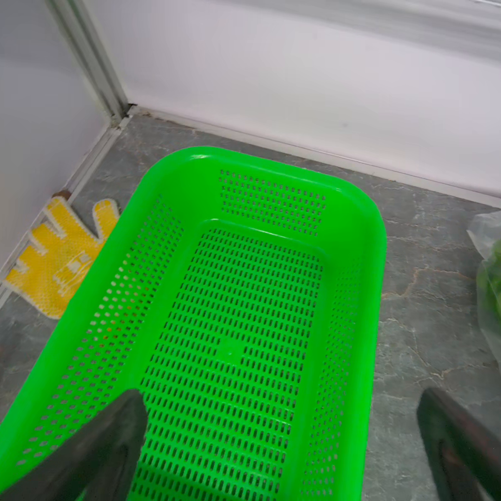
How far is the green basket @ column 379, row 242 from the end effector fingertips? Measure in centimetres. approximately 22.3 cm
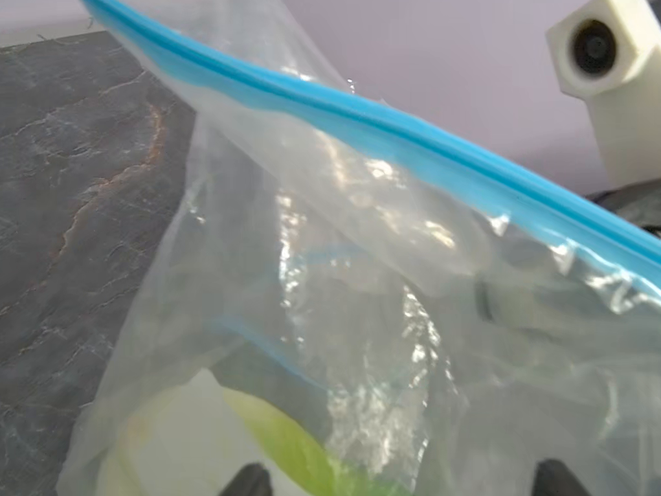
How far is the blue strip @ column 438, row 135 from the end effector fingertips? Measure in centimetres. approximately 7.2 cm
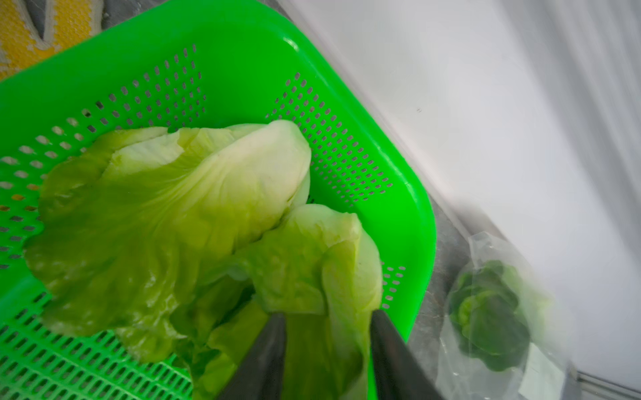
How far is the green perforated plastic basket @ column 409, row 193 from the end effector fingertips? Measure in centimetres. approximately 15.4 cm
